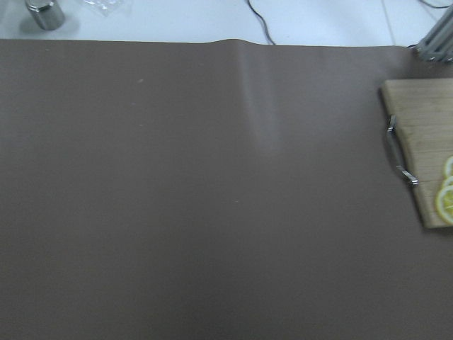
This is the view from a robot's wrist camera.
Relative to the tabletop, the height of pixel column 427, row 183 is 17 mm.
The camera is 448 mm above the tabletop.
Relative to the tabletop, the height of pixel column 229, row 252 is 0 mm.
